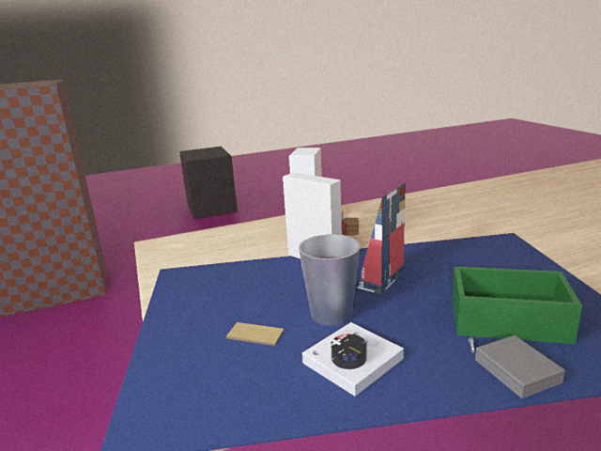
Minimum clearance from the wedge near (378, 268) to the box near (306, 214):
6.5 centimeters
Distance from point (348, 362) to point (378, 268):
20.3 centimeters
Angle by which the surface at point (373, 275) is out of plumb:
0 degrees
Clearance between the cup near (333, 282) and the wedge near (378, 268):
4.6 centimeters
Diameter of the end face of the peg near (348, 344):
4.2 centimeters
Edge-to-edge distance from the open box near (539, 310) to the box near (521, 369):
1.7 centimeters
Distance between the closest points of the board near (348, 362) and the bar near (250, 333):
5.2 centimeters
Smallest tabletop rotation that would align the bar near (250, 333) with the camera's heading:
71 degrees
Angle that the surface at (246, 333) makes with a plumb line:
90 degrees
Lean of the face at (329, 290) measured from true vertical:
7 degrees
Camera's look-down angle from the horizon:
22 degrees
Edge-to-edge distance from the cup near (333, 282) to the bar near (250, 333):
4.6 centimeters
